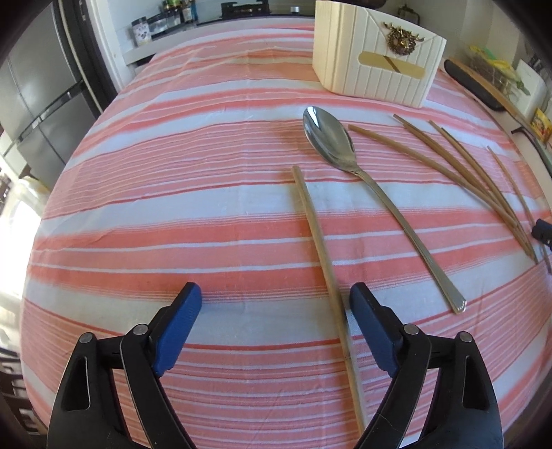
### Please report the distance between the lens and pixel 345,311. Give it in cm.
It's 10.9 cm away.

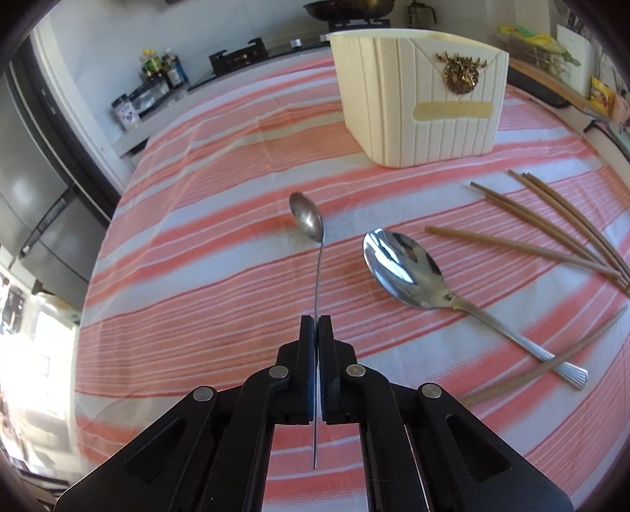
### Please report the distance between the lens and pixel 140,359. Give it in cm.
It's 15.3 cm away.

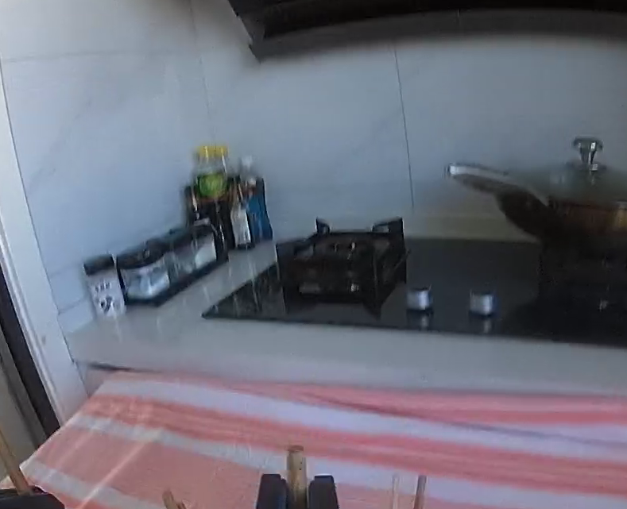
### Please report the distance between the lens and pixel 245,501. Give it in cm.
It's 42.3 cm away.

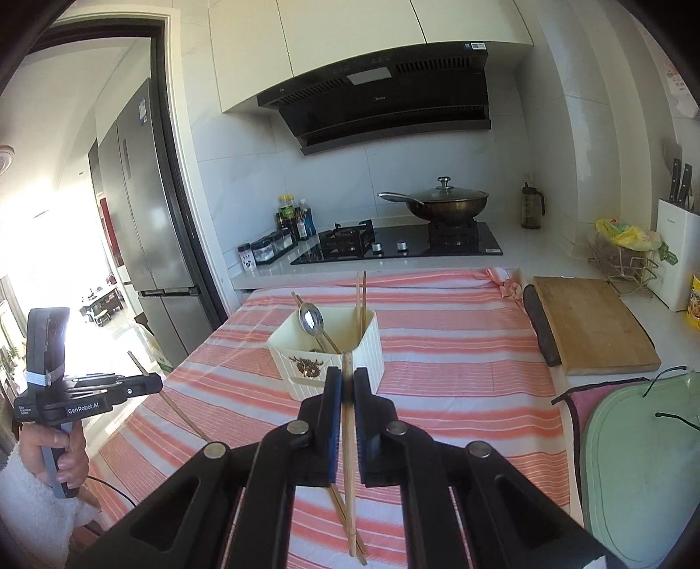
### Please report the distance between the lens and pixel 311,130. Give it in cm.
It's 103.9 cm away.

